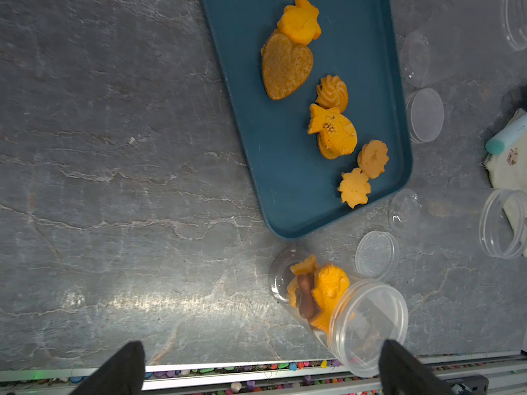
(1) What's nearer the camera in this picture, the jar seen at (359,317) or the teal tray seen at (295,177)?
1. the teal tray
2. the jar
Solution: 2. the jar
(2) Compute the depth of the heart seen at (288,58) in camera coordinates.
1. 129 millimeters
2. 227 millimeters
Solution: 2. 227 millimeters
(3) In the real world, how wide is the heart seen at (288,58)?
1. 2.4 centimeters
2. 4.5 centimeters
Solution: 2. 4.5 centimeters
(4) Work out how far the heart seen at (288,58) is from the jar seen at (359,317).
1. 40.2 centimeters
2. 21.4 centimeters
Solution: 2. 21.4 centimeters
